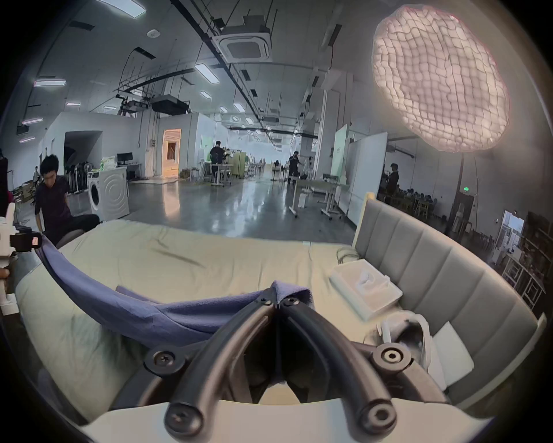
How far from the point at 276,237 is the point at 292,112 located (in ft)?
22.470

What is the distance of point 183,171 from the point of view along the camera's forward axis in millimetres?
6059

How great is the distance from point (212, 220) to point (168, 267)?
6.632 feet

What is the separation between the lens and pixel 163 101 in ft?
13.313

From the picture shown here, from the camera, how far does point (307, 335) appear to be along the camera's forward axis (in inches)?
2.49

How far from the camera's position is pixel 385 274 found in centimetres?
66.7

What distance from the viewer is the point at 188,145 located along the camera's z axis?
593.3cm

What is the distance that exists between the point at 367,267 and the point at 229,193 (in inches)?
169.43

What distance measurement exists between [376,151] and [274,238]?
7.253 ft

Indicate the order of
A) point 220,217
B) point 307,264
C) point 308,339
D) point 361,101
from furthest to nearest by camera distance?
point 361,101 → point 220,217 → point 307,264 → point 308,339

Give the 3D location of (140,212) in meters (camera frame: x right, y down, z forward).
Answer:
(-2.587, -0.179, 2.427)

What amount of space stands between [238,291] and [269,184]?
5.877 m

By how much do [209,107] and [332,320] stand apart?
27.837 ft

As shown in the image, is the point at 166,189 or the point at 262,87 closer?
the point at 166,189

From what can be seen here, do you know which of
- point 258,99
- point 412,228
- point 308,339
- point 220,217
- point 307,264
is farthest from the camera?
point 258,99

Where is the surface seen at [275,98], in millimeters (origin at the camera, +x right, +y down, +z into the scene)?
(-39, -5570, 6064)

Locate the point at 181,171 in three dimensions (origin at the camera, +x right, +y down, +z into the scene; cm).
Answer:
(-407.7, -214.6, 609.0)

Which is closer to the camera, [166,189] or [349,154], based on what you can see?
[349,154]

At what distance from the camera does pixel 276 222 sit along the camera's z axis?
2797mm

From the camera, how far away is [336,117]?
487.5 centimetres

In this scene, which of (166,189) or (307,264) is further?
(166,189)

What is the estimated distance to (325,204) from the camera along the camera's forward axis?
14.995ft

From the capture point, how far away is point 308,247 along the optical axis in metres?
1.004
